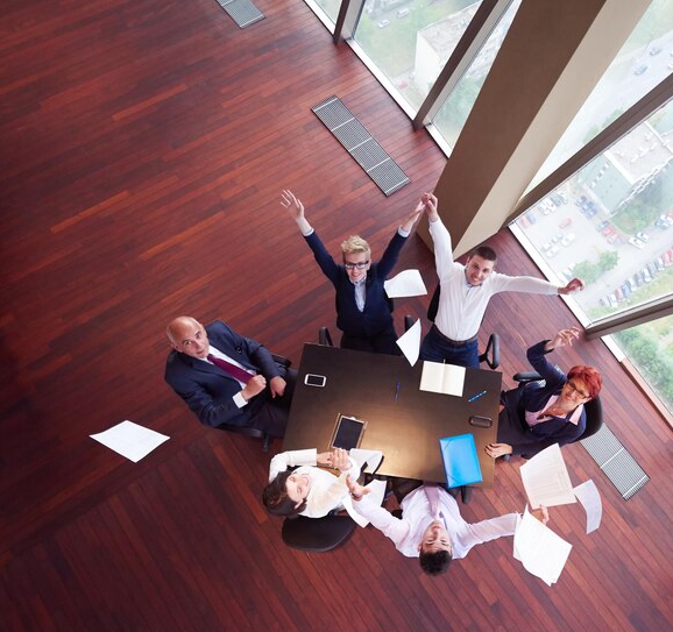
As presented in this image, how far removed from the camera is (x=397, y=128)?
501cm

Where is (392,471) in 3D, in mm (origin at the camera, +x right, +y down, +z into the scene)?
(291, 803, 2839)

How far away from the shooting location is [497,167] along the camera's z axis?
11.1 ft

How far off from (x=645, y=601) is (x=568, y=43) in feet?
11.3

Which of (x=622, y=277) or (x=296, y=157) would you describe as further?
(x=296, y=157)

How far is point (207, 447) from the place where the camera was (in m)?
3.88

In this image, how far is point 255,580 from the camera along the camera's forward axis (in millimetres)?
3571

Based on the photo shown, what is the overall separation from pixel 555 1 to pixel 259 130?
9.48ft

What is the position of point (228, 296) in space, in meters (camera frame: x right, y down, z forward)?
(-0.84, -0.15, 4.32)

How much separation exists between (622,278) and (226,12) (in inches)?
168

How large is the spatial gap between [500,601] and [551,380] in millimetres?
1604

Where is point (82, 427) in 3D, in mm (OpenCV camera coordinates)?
(-1789, 788, 3919)

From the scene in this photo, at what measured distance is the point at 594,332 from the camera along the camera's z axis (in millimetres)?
4235

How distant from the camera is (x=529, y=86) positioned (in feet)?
9.53

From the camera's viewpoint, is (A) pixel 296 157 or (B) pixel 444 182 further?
(A) pixel 296 157

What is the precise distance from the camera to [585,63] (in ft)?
9.04

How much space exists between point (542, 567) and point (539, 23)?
103 inches

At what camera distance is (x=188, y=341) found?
2781 millimetres

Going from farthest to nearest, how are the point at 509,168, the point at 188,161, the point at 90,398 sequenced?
the point at 188,161 → the point at 90,398 → the point at 509,168

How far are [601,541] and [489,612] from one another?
923 millimetres

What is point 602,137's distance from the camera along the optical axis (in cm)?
339

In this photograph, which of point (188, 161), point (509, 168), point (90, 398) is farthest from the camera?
point (188, 161)

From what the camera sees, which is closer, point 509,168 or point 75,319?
point 509,168
